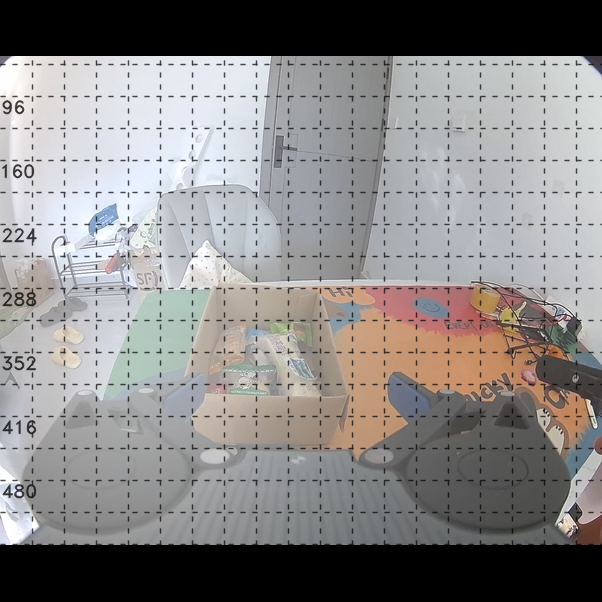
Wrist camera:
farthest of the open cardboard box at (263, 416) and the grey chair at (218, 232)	The grey chair.
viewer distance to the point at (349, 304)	23 inches.
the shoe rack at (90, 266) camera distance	68 inches.
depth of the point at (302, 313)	16 inches.
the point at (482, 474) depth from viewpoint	2 inches.
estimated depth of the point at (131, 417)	3 inches.
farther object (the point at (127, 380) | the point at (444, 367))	The point at (444, 367).
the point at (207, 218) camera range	35 inches.
